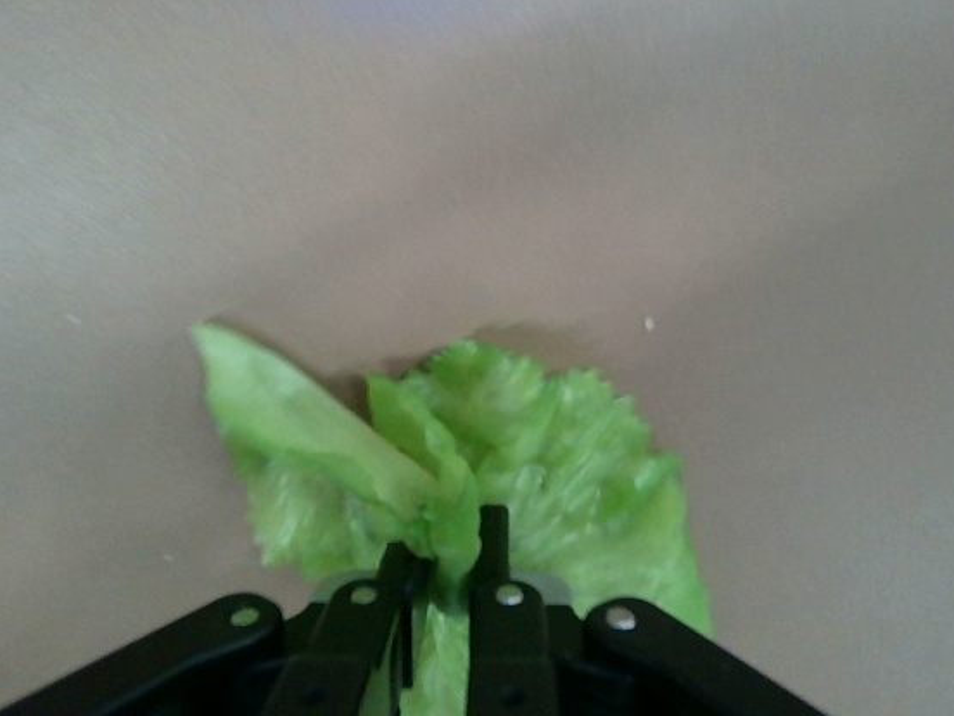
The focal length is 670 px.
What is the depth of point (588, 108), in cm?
14.7
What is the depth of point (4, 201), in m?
0.139
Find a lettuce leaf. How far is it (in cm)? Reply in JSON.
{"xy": [474, 429], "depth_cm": 15.4}
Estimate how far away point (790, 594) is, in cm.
18.6
